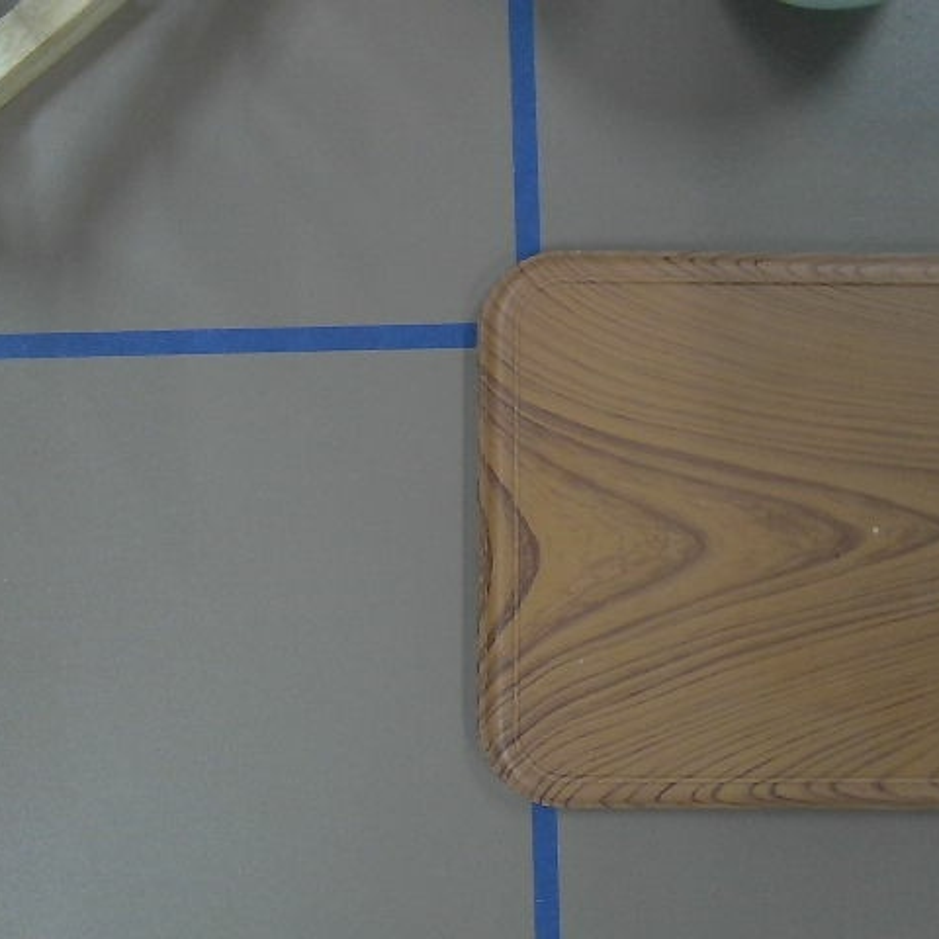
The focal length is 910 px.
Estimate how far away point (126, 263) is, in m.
0.369
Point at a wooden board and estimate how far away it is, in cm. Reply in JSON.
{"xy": [767, 480], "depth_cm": 35.4}
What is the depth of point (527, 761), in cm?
35.2
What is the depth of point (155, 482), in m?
0.367
